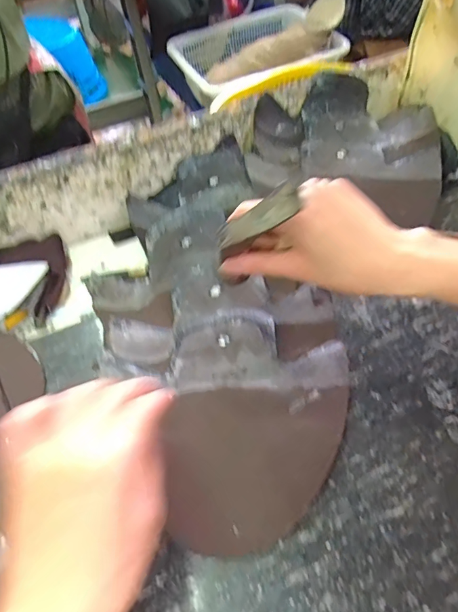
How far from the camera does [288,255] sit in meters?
0.29

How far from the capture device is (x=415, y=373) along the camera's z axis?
340 millimetres

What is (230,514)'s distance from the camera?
282 mm

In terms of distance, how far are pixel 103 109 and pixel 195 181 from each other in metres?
1.65

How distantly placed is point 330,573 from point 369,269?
189 mm

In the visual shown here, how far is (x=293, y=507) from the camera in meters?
0.29

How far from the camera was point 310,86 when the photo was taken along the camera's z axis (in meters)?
0.48

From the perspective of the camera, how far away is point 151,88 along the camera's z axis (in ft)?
5.29

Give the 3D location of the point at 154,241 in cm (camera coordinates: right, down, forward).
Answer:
(-7.4, -6.4, 42.5)

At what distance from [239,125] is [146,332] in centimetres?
26.2

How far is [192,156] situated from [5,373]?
29.4 cm

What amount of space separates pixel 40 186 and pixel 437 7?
1.425ft

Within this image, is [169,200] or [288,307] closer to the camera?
[288,307]

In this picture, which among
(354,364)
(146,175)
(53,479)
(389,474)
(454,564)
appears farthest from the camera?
(146,175)

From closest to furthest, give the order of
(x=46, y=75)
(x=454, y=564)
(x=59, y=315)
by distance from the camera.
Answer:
(x=454, y=564) < (x=59, y=315) < (x=46, y=75)

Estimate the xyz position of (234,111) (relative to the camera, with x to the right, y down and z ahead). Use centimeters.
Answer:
(0.6, -21.3, 47.0)

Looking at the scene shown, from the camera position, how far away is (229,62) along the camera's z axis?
43.41 inches

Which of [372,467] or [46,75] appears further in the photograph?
[46,75]

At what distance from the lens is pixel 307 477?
0.972 feet

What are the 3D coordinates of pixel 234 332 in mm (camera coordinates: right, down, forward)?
(5, 22, 361)

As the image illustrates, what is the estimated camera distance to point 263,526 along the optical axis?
280 millimetres

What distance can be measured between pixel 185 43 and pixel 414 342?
47.55 inches

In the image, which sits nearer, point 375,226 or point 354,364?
point 375,226
